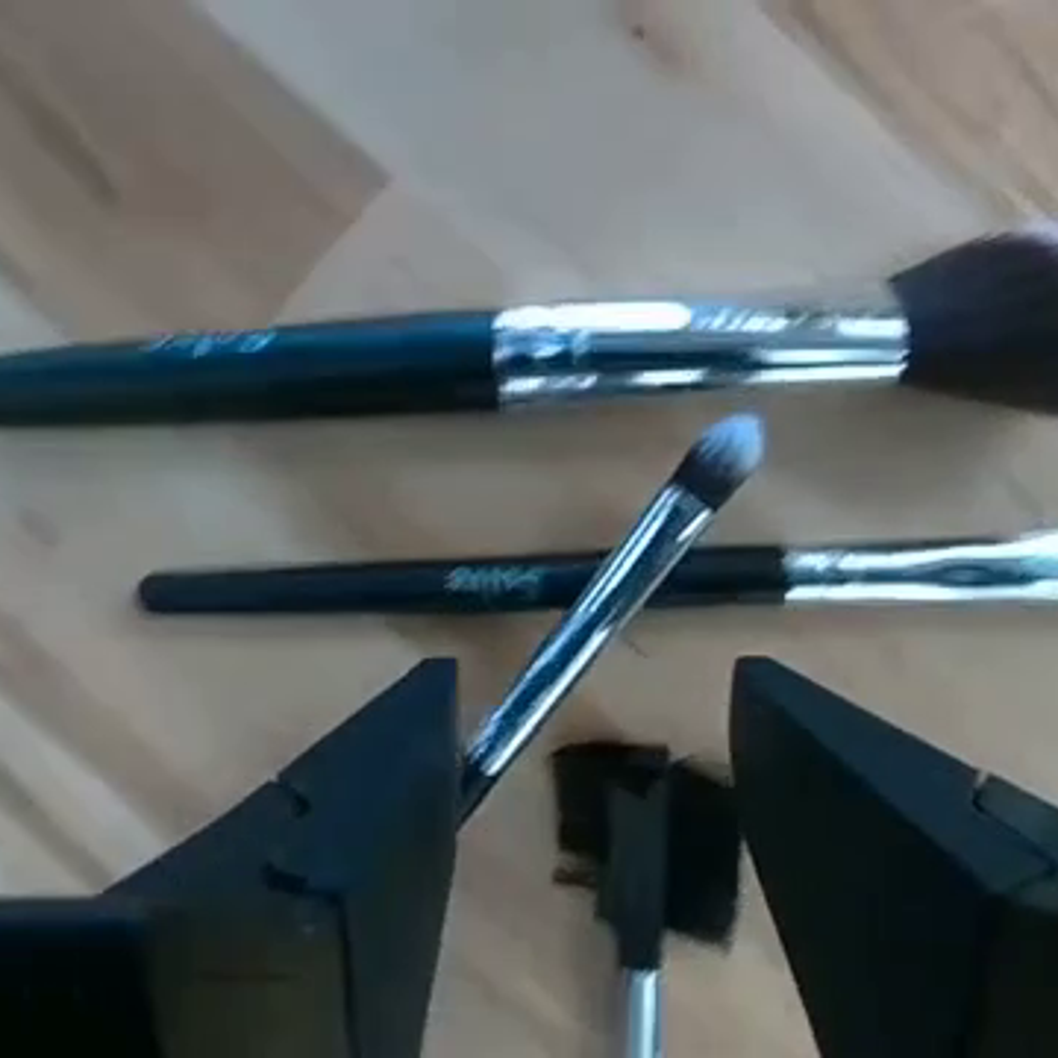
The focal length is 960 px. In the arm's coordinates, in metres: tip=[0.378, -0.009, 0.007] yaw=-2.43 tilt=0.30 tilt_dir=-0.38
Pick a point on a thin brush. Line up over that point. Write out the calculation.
Thin brush: pixel (721, 459)
Going straight down, the gripper lands at: (618, 662)
Error right in the image ≈ 0.011 m
Error up in the image ≈ 0.027 m
Image right, in the arm's axes = (cos(yaw), sin(yaw)) = (cos(-2.43), sin(-2.43)) = (-0.757, -0.653)
Image up, in the arm's axes = (-sin(yaw), cos(yaw)) = (0.653, -0.757)
Move = error right × image right + error up × image up = 0.011 × (-0.757, -0.653) + 0.027 × (0.653, -0.757) = (0.009, -0.028) m
Goal = tip + move = (0.378, -0.009) + (0.009, -0.028) = (0.387, -0.037) m
Length of the move = √(0.009² + (-0.028)²) = 0.029 m
Lined up before the move (within 0.02 m)? 0.029 ≥ 0.02, so no
